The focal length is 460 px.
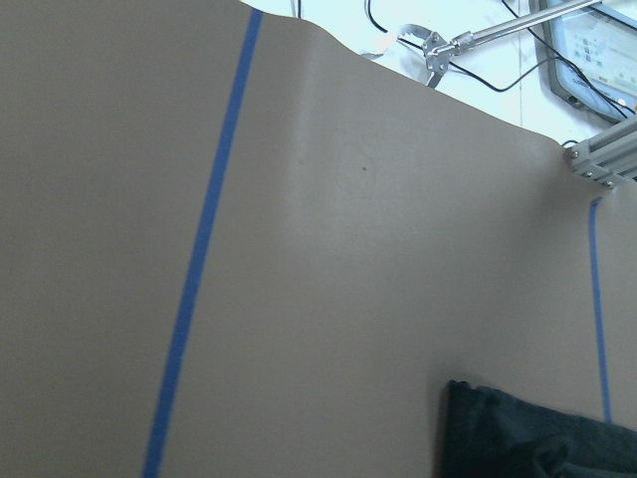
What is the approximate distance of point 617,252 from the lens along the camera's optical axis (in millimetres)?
509

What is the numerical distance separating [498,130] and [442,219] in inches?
5.40

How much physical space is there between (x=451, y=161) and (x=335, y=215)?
14.3 cm

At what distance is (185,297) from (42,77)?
0.181m

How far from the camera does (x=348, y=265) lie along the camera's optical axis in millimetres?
371

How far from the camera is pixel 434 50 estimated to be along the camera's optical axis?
59.3 cm

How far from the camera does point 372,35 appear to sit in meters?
0.601

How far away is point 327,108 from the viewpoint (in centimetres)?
40.6

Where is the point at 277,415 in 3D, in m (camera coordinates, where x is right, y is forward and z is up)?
(-0.029, 0.317, -0.119)

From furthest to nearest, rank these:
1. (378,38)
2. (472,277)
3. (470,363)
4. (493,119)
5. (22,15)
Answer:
(378,38)
(493,119)
(472,277)
(470,363)
(22,15)

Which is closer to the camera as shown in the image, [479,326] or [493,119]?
[479,326]

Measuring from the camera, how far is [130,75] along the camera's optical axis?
0.343m

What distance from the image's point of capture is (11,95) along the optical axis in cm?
30.6

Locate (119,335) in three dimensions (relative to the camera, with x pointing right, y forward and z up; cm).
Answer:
(-12.6, 29.3, -5.9)

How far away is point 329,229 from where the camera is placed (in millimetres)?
374

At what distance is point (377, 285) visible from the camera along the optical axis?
0.376 metres

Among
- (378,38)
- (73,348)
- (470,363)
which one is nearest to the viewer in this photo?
(73,348)

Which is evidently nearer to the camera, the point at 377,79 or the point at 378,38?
the point at 377,79

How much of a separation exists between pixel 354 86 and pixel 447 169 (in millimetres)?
117

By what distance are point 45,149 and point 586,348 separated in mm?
489

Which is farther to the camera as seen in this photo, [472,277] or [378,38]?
[378,38]

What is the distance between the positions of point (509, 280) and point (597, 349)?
0.119m

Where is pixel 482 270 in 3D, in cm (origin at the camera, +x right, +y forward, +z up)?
(14.8, 42.1, -2.6)
